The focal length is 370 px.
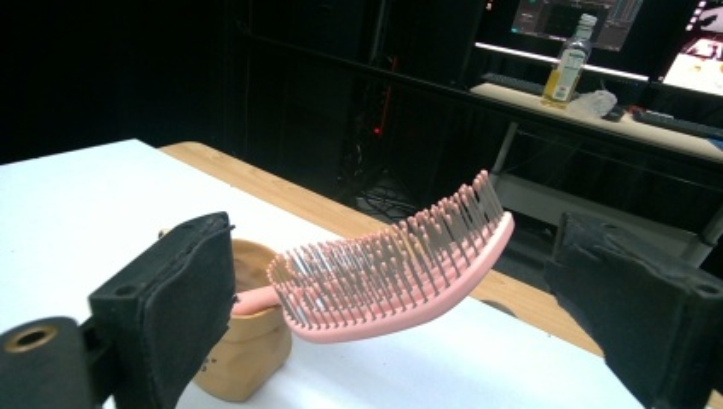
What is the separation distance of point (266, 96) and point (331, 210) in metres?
1.095

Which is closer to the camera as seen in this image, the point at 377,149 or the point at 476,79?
the point at 476,79

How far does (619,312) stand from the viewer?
0.072 m

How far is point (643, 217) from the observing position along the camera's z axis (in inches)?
55.75

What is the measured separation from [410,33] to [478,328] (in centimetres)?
172.0

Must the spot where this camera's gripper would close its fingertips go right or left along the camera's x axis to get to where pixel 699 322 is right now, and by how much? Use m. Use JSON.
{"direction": "right", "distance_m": 0.045}

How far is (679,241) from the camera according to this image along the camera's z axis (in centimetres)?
136.2

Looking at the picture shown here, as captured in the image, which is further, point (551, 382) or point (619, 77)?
point (619, 77)

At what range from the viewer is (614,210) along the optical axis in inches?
56.73

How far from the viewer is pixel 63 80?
3.347ft

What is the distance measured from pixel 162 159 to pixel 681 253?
171.1cm

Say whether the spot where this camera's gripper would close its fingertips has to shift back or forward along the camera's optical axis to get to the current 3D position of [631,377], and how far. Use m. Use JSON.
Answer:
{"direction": "back", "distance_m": 0.043}

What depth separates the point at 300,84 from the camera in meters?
1.475

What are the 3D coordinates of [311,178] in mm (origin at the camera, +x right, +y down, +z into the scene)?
(-220, -118, 1660)

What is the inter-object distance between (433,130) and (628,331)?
164.0cm

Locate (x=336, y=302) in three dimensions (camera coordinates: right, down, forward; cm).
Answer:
(-1.0, 4.3, 16.2)

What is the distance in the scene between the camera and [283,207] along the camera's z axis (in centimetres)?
48.9

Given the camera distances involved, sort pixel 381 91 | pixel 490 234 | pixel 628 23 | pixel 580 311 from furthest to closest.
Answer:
pixel 381 91 > pixel 628 23 > pixel 490 234 > pixel 580 311

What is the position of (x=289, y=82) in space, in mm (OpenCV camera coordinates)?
(-286, -487, 1482)

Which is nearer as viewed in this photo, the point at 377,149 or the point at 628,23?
the point at 628,23

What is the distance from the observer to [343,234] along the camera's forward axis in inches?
17.76

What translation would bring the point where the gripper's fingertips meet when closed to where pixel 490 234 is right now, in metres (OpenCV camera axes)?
(0.039, 0.005, 0.026)

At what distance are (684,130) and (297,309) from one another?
1411 mm

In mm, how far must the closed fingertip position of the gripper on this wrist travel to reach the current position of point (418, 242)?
40

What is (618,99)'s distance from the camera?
4.261 ft

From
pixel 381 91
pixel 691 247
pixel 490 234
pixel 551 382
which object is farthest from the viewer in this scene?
pixel 381 91

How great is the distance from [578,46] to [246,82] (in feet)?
3.535
